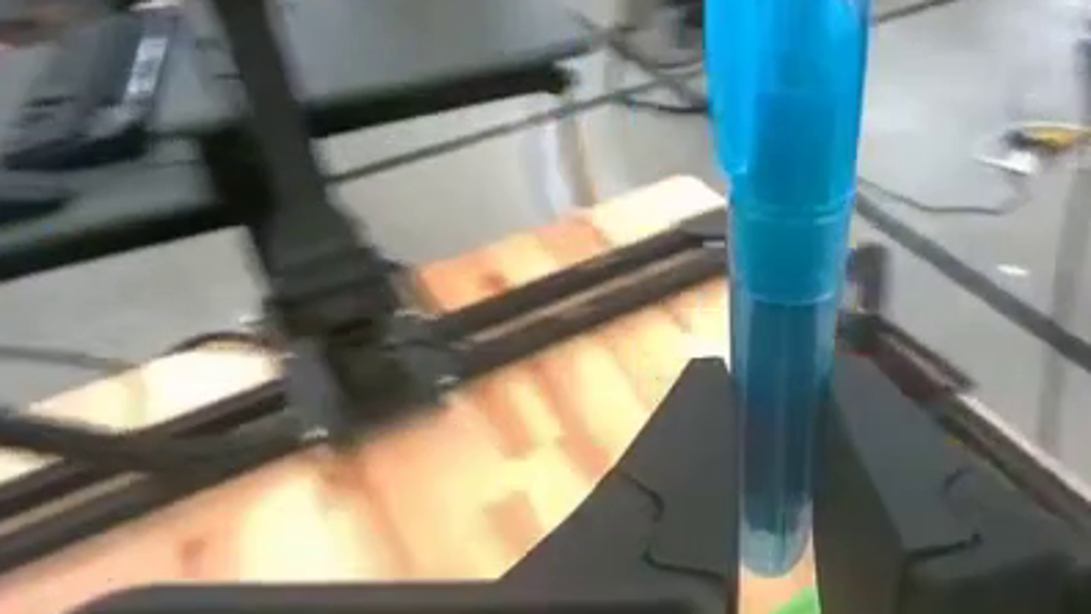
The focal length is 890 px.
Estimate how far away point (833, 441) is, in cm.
8.0
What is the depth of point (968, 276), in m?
2.258
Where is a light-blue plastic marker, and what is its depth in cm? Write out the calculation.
Pixel: (783, 155)
Edge pixels: (723, 170), (855, 170)
Apparent size = 855 - 723 = 132 px
Actual size ≈ 1.2 cm
Depth = focal length · actual size / apparent size = 890 · 1.2 / 132 = 8.1 cm
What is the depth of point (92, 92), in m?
1.092
